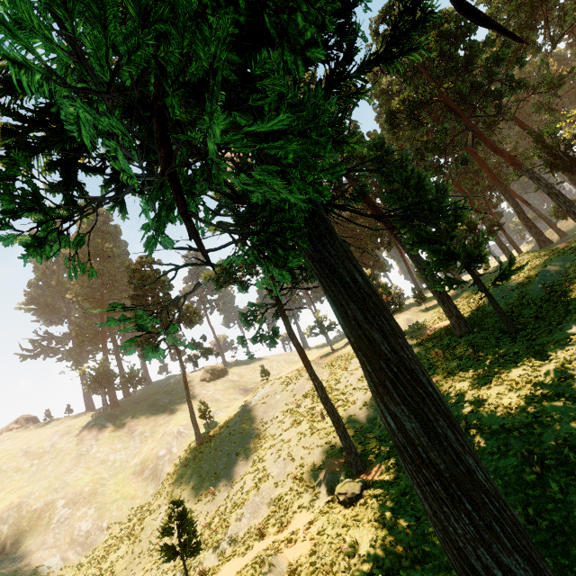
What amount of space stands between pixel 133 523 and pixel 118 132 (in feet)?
121

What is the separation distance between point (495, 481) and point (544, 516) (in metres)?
1.91

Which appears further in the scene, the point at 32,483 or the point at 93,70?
the point at 32,483

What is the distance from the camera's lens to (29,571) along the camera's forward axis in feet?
78.0

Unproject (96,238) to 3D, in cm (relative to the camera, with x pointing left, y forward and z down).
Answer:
(4275, 6438, -1096)

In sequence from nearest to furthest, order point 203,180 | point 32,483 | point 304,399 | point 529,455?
point 529,455, point 203,180, point 304,399, point 32,483

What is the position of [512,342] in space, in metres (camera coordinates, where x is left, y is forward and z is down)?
(-12.73, 16.33, 3.09)

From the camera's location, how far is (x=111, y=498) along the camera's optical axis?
3073 cm

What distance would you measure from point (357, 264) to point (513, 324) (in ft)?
48.2

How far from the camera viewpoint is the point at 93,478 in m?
34.3

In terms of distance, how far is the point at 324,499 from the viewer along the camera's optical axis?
50.3ft

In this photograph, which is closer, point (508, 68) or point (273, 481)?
point (273, 481)

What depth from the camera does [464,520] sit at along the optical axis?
6.19 metres

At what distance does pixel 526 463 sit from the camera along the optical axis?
995cm

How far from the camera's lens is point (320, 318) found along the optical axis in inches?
1973

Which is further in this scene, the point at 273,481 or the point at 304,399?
the point at 304,399

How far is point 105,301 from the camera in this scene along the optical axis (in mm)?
67250

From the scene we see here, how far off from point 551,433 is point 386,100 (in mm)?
45452

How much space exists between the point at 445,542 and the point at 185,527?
11.2 metres

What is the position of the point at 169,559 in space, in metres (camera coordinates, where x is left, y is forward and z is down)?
(5.18, 12.62, 11.89)

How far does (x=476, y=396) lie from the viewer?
572 inches

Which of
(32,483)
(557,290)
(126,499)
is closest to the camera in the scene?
(557,290)

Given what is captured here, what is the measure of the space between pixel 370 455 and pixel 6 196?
1876cm
